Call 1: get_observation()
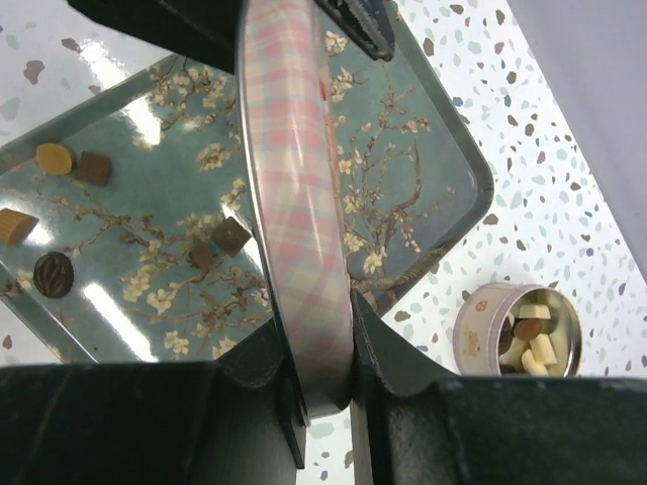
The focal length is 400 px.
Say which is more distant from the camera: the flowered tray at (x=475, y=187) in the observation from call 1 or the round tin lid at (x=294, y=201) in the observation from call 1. the flowered tray
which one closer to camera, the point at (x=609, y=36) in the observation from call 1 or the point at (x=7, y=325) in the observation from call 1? the point at (x=7, y=325) in the observation from call 1
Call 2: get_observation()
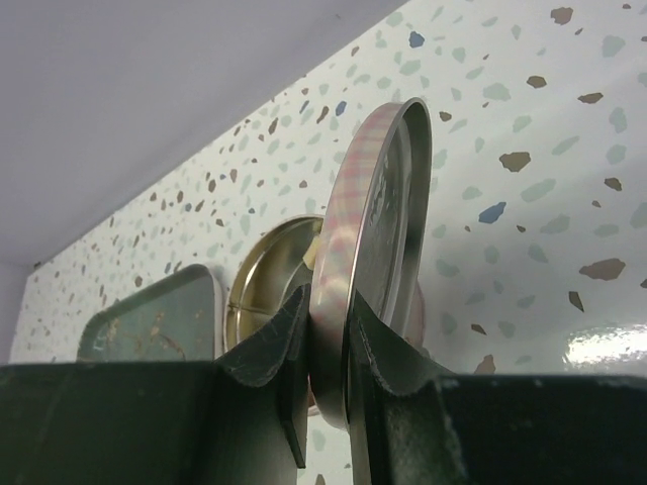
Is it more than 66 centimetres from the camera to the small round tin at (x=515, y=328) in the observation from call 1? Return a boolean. false
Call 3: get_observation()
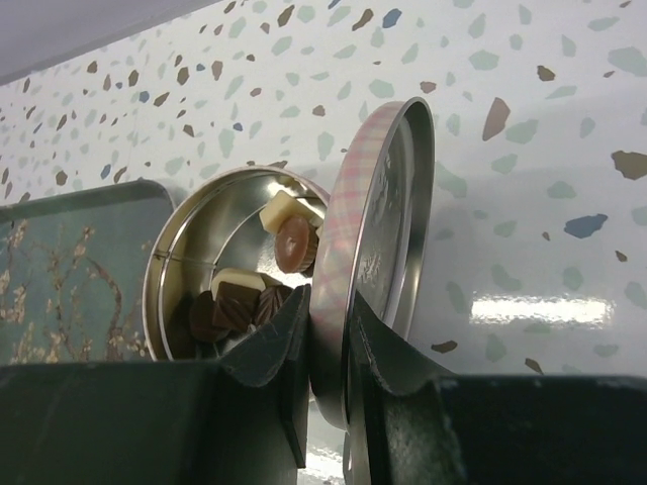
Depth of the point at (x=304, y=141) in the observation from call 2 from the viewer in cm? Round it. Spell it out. forty centimetres
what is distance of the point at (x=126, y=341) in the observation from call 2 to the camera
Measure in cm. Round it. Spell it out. fifty-one centimetres
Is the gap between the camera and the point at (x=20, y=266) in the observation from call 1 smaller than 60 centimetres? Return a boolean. true
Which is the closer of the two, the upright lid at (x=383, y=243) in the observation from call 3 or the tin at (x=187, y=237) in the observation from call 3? the upright lid
